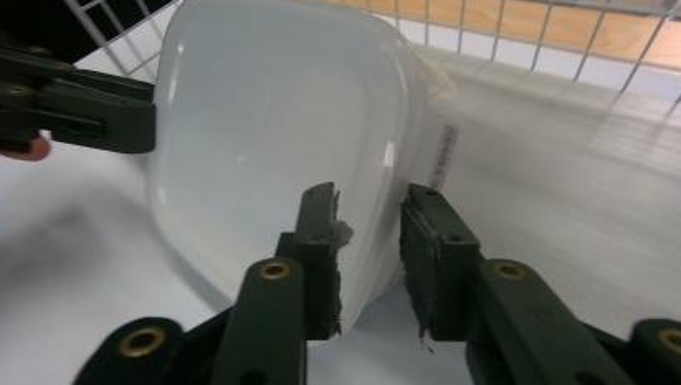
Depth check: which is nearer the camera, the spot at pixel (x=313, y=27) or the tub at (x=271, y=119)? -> Of the spot at pixel (x=313, y=27) and the tub at (x=271, y=119), the lower depth value goes to the spot at pixel (x=313, y=27).
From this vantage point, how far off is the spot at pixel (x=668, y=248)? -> The camera depth at the spot at pixel (x=668, y=248) is 14.8 cm.
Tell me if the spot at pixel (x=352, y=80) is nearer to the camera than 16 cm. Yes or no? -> Yes
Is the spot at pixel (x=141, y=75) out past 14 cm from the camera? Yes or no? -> Yes
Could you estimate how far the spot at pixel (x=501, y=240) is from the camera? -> In camera coordinates, the spot at pixel (x=501, y=240) has a depth of 16.3 cm.
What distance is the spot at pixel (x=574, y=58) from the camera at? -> The spot at pixel (x=574, y=58) lies at roughly 24.9 cm from the camera.
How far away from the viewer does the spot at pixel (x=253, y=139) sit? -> Seen from the camera, the spot at pixel (x=253, y=139) lies at a depth of 14.1 cm.
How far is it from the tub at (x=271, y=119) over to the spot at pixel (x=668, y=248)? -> The segment joining the tub at (x=271, y=119) and the spot at pixel (x=668, y=248) has a length of 16.9 cm.
